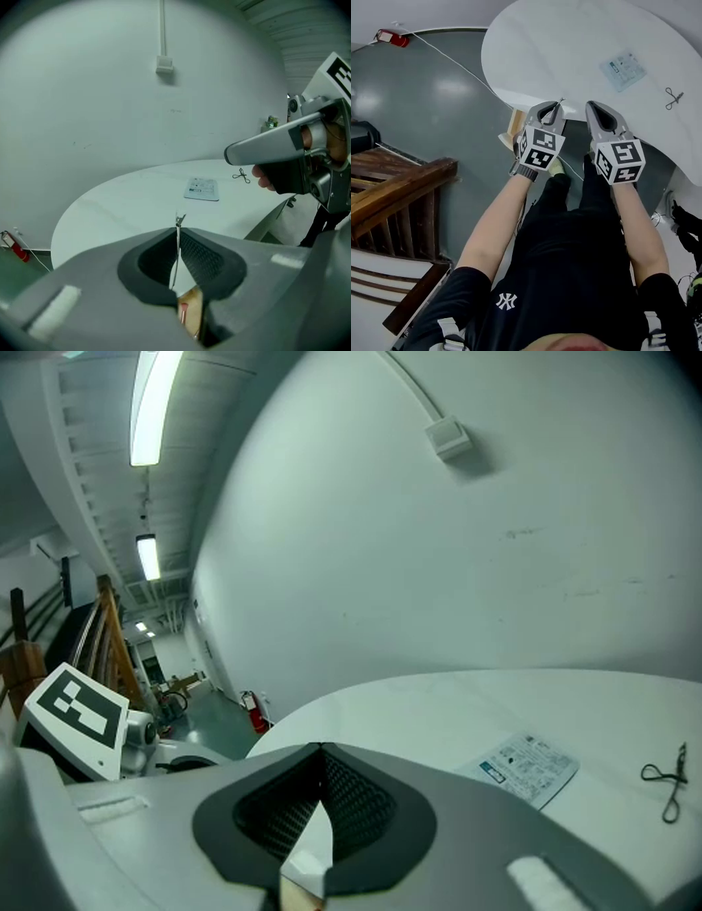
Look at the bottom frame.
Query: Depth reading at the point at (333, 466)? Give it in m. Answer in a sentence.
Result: I'd say 0.58 m.
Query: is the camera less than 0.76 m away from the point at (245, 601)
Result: No.
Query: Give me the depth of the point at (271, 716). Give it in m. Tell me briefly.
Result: Estimated at 1.65 m.
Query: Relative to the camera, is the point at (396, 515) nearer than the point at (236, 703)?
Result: Yes.
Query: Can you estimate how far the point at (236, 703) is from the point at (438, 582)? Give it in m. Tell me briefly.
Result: ~3.22 m
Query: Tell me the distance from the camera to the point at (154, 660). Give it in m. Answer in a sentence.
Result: I'd estimate 3.27 m.
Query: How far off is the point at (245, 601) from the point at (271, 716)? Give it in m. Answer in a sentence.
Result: The distance is about 1.07 m.
